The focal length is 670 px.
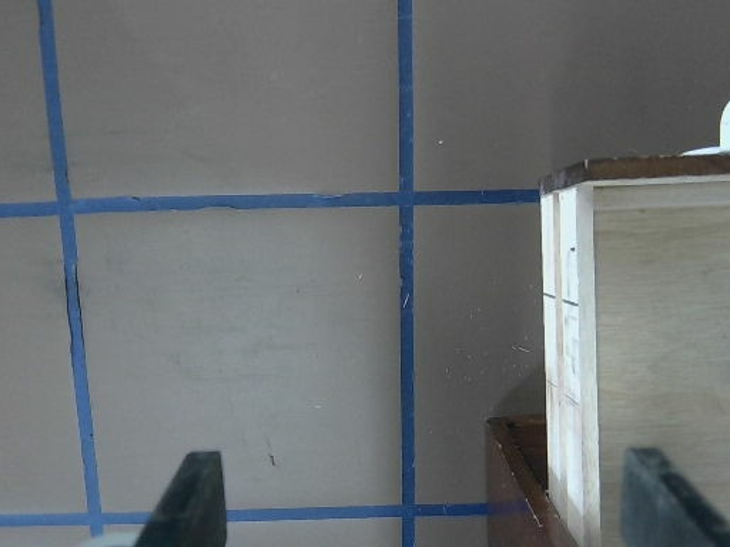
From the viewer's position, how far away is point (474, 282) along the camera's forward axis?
18.82 inches

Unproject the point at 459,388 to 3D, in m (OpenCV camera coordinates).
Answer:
(0.070, 0.085, 0.489)

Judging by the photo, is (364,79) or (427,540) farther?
(427,540)

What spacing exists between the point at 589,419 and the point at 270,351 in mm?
243

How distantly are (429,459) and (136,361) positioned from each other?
229mm

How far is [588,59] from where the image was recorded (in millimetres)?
456

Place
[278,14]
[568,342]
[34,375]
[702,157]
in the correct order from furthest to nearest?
[34,375] > [278,14] > [568,342] > [702,157]

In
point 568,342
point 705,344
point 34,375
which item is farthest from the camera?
point 34,375

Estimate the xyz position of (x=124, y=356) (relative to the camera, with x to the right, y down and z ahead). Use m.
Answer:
(-0.175, 0.061, 0.486)

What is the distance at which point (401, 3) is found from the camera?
0.451m

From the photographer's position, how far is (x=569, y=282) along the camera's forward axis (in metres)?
0.327

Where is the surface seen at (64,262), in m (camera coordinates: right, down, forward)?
(-0.213, -0.007, 0.476)

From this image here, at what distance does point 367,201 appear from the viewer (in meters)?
0.470

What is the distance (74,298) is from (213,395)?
0.120 metres

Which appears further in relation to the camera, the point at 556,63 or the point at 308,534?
the point at 308,534

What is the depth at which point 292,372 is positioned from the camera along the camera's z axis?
19.20 inches

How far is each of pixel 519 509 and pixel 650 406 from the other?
0.097 m

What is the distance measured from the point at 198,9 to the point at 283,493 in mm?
350

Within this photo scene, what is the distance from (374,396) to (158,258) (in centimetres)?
18.4

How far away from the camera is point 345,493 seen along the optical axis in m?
0.501

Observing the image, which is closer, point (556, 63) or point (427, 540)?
point (556, 63)

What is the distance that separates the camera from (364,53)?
1.495 ft

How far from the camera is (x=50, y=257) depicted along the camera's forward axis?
0.475 metres
